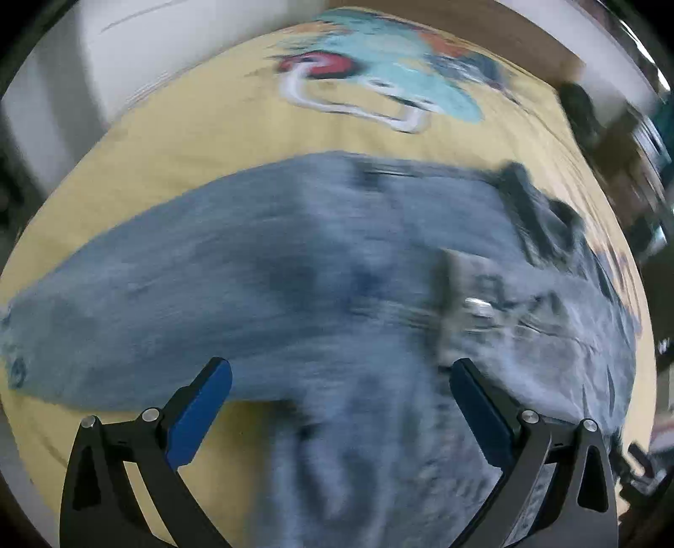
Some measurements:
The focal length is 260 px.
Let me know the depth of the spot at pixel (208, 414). The estimated depth of the spot at pixel (208, 414) from the camera is 7.9 centimetres.
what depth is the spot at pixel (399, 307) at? From the viewpoint of this photo, the spot at pixel (399, 307) is 17.8 centimetres away.
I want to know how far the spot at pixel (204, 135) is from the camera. Seen from the camera, the spot at pixel (204, 135) lies at a depth of 24.2 centimetres.
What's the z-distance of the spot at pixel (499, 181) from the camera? The distance from the camera to the spot at pixel (499, 181) is 27.1 centimetres.
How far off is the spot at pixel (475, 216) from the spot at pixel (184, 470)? distance from the spot at pixel (184, 470) to the spot at pixel (475, 216) is roughly 33.2 centimetres
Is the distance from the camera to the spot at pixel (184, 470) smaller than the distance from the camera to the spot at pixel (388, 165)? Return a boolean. True
